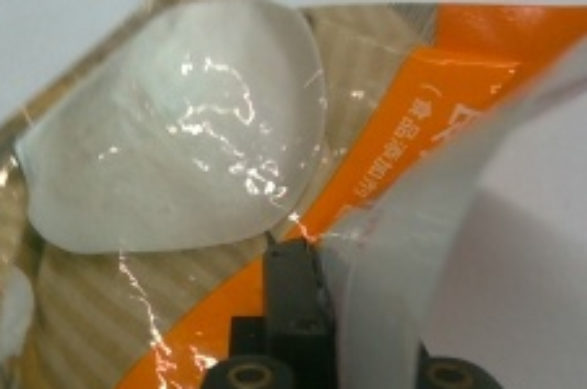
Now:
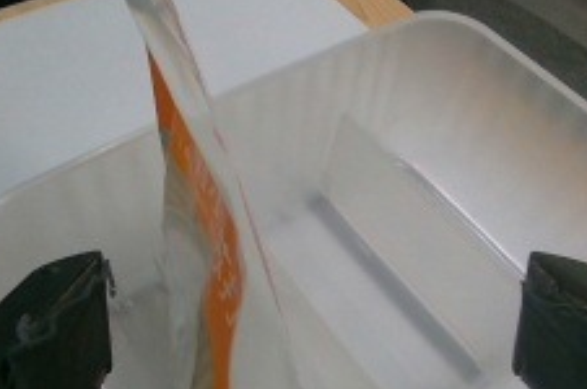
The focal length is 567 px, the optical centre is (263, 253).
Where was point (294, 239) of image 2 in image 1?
out of view
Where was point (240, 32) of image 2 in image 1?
out of view
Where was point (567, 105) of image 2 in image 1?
out of view
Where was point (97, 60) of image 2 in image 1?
out of view
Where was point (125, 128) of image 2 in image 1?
out of view
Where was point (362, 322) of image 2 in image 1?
out of view
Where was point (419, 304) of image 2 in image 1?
out of view
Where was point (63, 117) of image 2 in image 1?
out of view
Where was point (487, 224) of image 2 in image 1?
out of view
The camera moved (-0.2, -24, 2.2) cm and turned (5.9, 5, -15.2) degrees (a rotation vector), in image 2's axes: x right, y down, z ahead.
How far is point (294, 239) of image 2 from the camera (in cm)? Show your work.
In image 1: out of view, so can't triangulate
Depth: about 29.8 cm
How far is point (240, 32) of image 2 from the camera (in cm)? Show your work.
In image 1: out of view, so can't triangulate
Depth: about 38.7 cm
